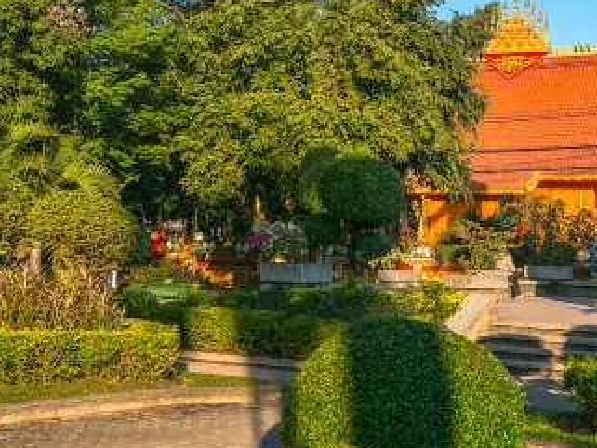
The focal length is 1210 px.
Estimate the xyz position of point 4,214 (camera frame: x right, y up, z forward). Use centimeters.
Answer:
(-394, 13, 1643)

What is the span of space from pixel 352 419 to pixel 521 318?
1179 centimetres

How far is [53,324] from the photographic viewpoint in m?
15.0

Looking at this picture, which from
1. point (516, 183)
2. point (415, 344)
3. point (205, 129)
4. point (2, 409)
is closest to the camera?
point (415, 344)

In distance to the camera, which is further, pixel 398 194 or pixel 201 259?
pixel 201 259

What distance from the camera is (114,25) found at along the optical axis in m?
27.8

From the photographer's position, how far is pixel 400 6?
84.7 ft

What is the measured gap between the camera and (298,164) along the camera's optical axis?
961 inches

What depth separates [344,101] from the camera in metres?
24.5

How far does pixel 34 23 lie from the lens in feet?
79.9

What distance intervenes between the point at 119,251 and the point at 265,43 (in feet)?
35.4

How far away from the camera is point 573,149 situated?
117 feet

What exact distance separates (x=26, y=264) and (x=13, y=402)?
4.91 metres

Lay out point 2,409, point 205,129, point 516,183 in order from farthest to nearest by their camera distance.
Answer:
1. point 516,183
2. point 205,129
3. point 2,409

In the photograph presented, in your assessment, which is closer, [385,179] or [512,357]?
[512,357]

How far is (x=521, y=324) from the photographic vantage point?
672 inches

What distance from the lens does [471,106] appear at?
27682mm

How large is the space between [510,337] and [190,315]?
4724mm

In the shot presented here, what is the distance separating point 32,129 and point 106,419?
32.4ft

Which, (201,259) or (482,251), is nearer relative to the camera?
(482,251)

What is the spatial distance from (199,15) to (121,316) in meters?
13.5

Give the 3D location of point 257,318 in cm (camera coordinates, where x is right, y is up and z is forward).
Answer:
(-57, -133, 1710)

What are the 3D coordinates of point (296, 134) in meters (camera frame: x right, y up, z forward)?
(-0.04, 1.79, 24.14)
